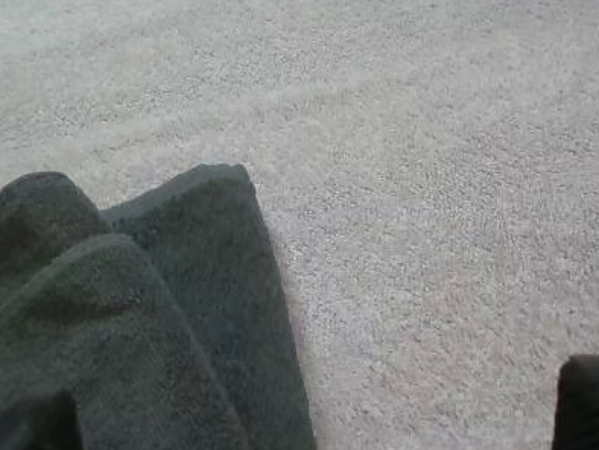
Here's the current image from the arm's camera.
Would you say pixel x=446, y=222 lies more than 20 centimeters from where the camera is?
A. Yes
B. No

A. Yes

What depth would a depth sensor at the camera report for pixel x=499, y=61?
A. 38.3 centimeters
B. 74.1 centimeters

A. 38.3 centimeters

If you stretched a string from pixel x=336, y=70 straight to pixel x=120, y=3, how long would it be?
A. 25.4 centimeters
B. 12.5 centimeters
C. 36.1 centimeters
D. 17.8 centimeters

B. 12.5 centimeters

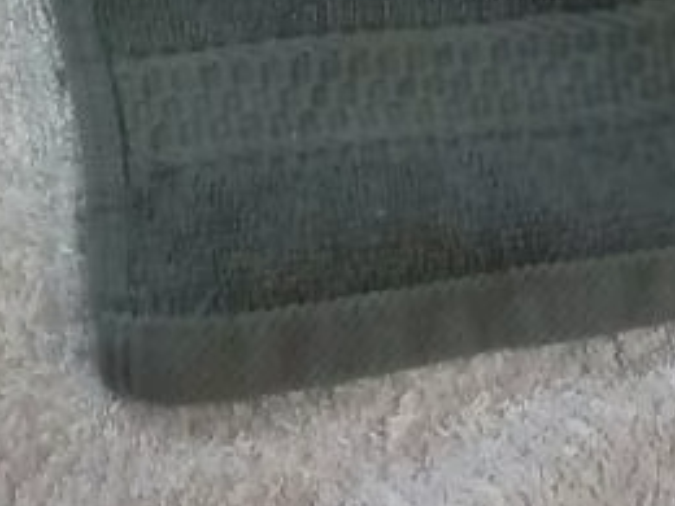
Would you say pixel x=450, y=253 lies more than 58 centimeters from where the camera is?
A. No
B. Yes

A. No

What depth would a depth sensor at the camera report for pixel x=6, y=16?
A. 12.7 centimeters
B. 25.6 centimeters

B. 25.6 centimeters

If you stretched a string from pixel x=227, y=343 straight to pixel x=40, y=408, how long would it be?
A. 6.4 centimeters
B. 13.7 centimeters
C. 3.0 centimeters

C. 3.0 centimeters

